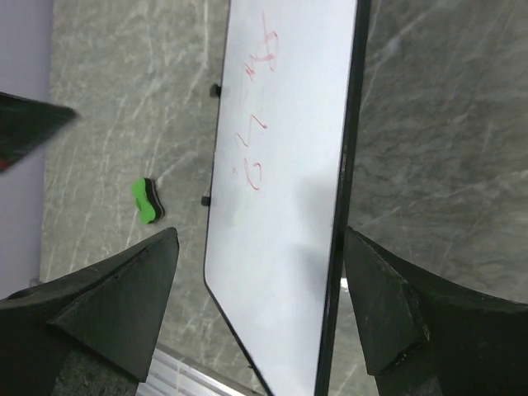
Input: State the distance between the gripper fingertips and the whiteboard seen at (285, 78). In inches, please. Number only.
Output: 5
